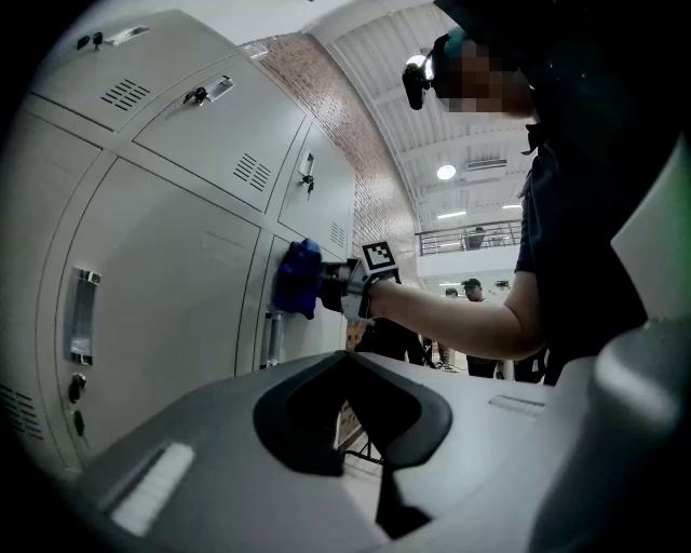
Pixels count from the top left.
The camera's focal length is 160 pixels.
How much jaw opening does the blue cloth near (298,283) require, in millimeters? approx. 85 mm
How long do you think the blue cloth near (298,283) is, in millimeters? approx. 149 mm
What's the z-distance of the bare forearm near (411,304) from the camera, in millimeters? approx. 291 mm
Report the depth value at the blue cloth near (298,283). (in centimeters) approx. 31.3 cm
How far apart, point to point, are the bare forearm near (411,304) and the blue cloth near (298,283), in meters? approx. 0.221 m
